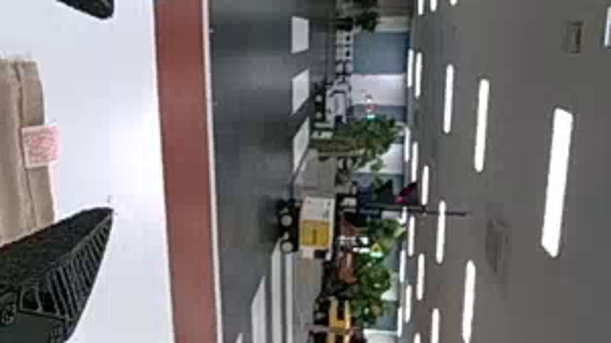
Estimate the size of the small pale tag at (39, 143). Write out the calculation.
Actual span: about 2.6 cm
Edge pixels: (39, 126), (39, 167)
Span in pixels = 167 - 126 = 41 px
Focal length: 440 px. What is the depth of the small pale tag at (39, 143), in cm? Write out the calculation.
Distance = focal length * actual span / span in pixels = 440 * 2.6 / 41 = 27.9 cm
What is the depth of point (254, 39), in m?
4.343
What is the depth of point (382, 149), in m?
9.346
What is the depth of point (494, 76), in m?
5.626
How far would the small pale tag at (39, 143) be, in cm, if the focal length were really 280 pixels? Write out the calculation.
Distance = focal length * actual span / span in pixels = 280 * 2.6 / 41 = 17.8 cm
